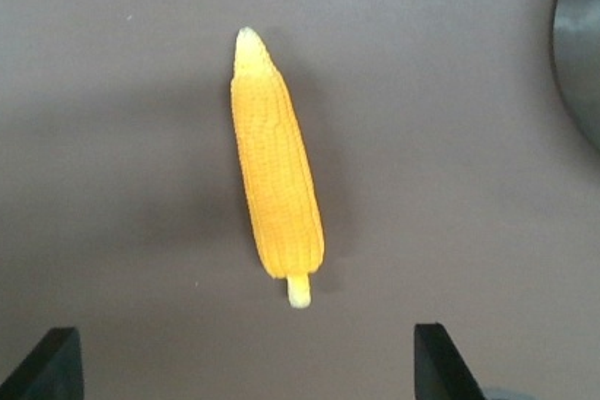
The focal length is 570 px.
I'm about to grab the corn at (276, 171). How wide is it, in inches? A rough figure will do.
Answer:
Around 2in
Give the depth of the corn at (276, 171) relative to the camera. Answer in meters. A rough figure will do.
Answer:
Around 0.39m
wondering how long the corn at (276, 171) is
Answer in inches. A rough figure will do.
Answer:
Around 8in
